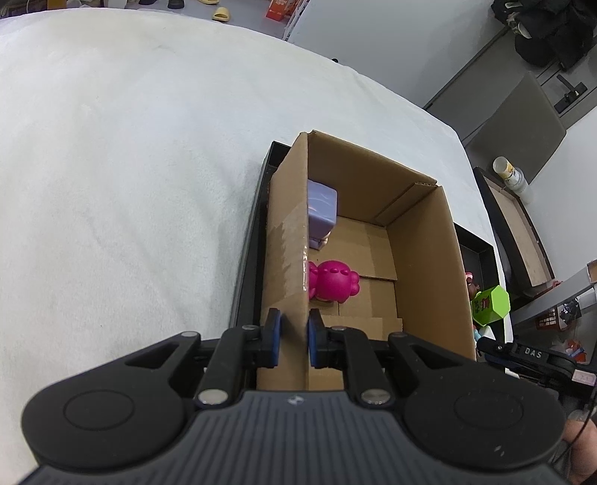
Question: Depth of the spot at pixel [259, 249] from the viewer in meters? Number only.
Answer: 0.246

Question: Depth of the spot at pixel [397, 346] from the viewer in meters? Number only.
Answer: 0.083

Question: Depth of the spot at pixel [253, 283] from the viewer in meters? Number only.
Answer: 0.231

